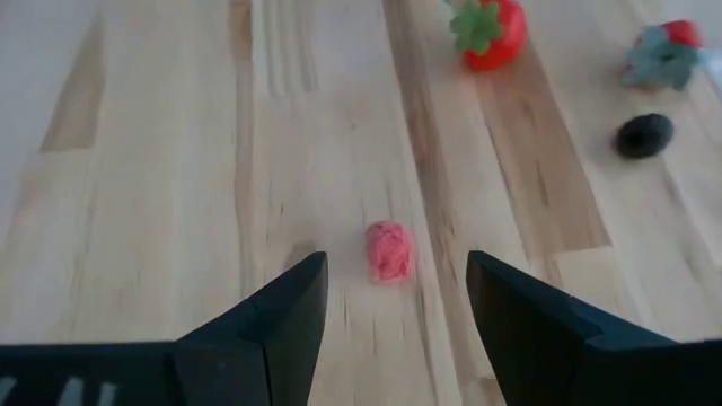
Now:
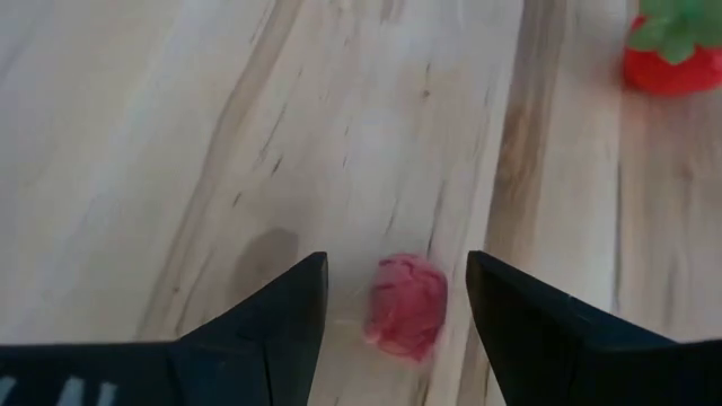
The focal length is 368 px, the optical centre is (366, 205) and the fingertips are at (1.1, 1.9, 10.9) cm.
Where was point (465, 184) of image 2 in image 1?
[398, 170]
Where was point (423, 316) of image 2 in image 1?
[397, 249]
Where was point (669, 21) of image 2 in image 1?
[470, 31]
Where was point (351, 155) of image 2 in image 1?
[323, 182]
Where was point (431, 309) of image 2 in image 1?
[401, 244]
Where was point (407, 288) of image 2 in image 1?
[382, 239]
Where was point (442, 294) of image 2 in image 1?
[405, 235]
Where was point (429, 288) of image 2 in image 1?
[395, 234]
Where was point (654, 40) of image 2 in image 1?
[467, 43]
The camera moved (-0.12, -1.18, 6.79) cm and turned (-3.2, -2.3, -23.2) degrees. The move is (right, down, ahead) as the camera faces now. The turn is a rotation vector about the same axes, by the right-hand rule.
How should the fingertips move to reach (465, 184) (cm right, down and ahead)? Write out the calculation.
Match in image 1: (398, 170)
Lens distortion: small
With the camera's turn undone = (398, 170) rotated by (3.2, 2.3, 23.2) degrees = (428, 168)
Disparity in x = 428 - 465 = -37 px
Pixels from centre = 428 - 366 = 62 px
Depth = (focal length * move right - pixels from centre * move ahead) / disparity = (368 * (-0.12) - 62 * 6.79) / (-37) = (-44.16 - 420.98) / (-37) = -465.14 / (-37) = 12.6 cm
Right of the camera = (x - centre x) * depth / focal length = (465 - 366) * 12.6 / 368 = 3.4 cm
Down from the camera = (y - centre y) * depth / focal length = (184 - 205) * 12.6 / 368 = -0.7 cm
From the fingertips = (right, down, depth) - fingertips = (3.4, -0.7, 12.6) - (1.1, 1.9, 10.9) = (2.3, -2.6, 1.7) cm
Between the fingers? no
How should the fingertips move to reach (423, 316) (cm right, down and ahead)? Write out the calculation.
Match in image 1: (397, 249)
Lens distortion: small
With the camera's turn undone = (397, 249) rotated by (3.2, 2.3, 23.2) degrees = (396, 240)
Disparity in y = 240 - 316 = -76 px
Pixels from centre = 240 - 205 = 35 px
Depth = (focal length * move down - pixels from centre * move ahead) / disparity = (368 * (-1.18) - 35 * 6.79) / (-76) = (-434.24 - 237.65) / (-76) = -671.89 / (-76) = 8.8 cm
Right of the camera = (x - centre x) * depth / focal length = (423 - 366) * 8.8 / 368 = 1.4 cm
Down from the camera = (y - centre y) * depth / focal length = (316 - 205) * 8.8 / 368 = 2.7 cm
From the fingertips = (right, down, depth) - fingertips = (1.4, 2.7, 8.8) - (1.1, 1.9, 10.9) = (0.3, 0.8, -2.1) cm
Between the fingers? yes
